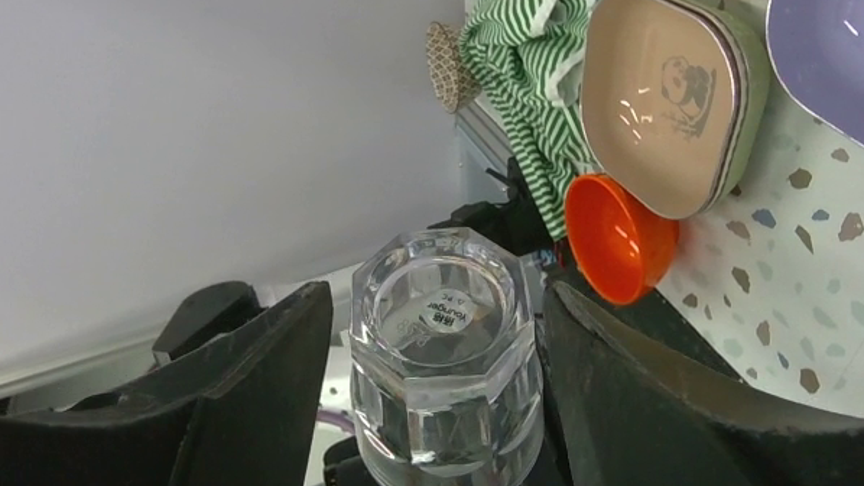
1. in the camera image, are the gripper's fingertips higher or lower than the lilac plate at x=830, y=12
lower
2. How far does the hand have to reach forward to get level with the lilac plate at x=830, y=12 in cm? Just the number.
17.8
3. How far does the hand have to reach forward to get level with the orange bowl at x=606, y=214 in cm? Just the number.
23.6
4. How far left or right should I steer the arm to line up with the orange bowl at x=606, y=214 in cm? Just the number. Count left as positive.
-14.5
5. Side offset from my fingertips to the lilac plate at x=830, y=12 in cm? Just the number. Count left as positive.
-19.7
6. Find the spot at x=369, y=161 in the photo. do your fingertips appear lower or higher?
lower
